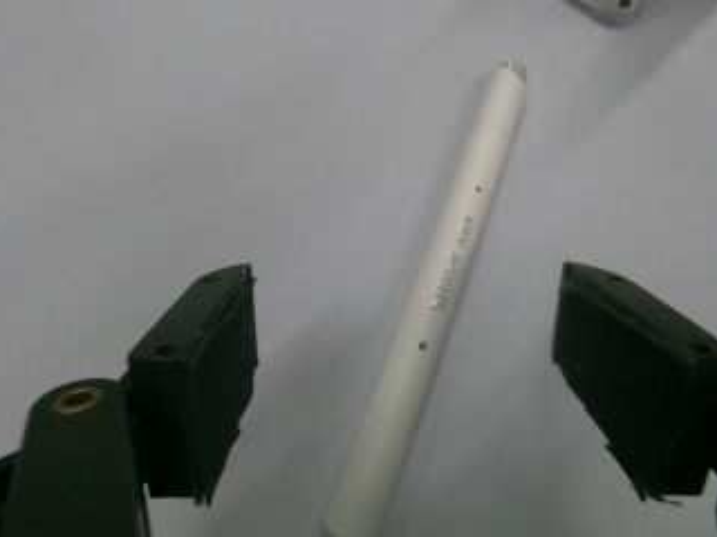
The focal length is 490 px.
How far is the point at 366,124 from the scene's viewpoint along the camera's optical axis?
16.0cm

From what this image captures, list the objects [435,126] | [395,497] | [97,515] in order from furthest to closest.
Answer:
[435,126], [395,497], [97,515]

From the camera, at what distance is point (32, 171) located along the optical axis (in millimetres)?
156

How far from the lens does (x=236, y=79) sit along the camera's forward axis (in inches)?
6.65

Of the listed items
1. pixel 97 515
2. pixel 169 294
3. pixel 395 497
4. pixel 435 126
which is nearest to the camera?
pixel 97 515

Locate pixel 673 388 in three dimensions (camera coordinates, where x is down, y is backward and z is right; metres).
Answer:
(0.017, -0.068, 0.044)

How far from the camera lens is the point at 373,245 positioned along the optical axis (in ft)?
0.468

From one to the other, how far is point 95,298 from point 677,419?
5.50 inches

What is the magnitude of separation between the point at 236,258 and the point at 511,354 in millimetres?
82

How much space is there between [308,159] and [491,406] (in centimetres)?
9.1

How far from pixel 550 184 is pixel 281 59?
102 millimetres

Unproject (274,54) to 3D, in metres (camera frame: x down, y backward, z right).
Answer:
(-0.077, -0.173, -0.030)

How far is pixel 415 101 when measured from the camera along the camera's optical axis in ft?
0.536

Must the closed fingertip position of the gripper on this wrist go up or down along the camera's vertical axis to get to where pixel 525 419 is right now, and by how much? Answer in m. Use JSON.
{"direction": "down", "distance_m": 0.032}

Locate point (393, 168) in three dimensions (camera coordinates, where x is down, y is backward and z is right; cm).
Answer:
(-3.1, -15.3, 1.1)

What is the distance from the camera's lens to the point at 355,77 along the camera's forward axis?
0.168 metres

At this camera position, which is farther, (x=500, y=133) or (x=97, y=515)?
(x=500, y=133)

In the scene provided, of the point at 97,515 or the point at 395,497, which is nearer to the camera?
the point at 97,515

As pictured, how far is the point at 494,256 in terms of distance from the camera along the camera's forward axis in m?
0.140

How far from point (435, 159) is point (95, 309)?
111mm

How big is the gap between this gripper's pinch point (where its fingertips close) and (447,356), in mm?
28

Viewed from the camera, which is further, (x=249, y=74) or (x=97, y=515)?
(x=249, y=74)

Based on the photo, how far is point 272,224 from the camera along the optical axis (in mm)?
146

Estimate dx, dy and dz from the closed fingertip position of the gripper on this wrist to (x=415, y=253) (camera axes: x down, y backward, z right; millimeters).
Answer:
(-11, -29, 7)

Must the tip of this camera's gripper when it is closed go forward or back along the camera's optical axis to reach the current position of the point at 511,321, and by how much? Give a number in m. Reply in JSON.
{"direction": "forward", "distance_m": 0.020}

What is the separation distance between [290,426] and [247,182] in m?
0.075

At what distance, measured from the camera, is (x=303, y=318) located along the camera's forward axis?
13.4cm
